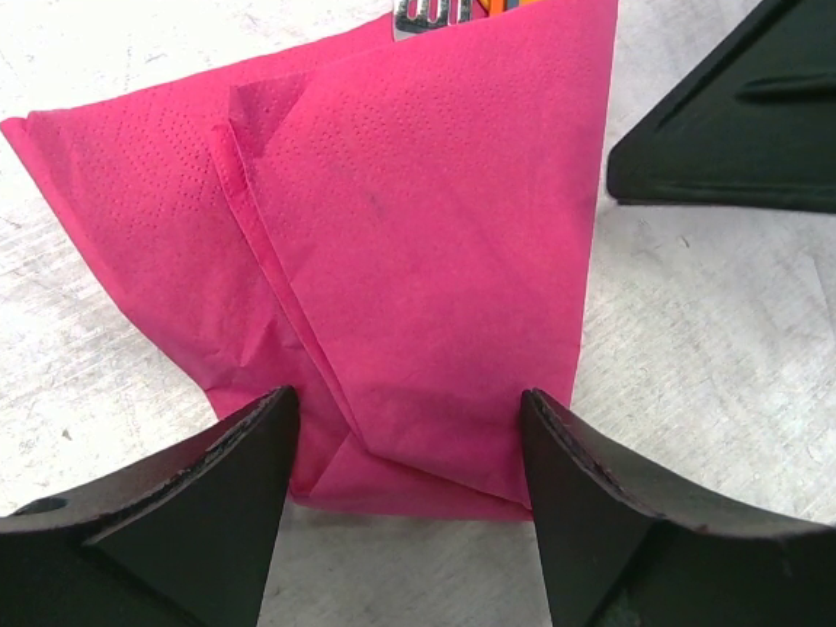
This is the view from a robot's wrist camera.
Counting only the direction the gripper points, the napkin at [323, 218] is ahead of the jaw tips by three centimetres.
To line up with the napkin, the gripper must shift left.
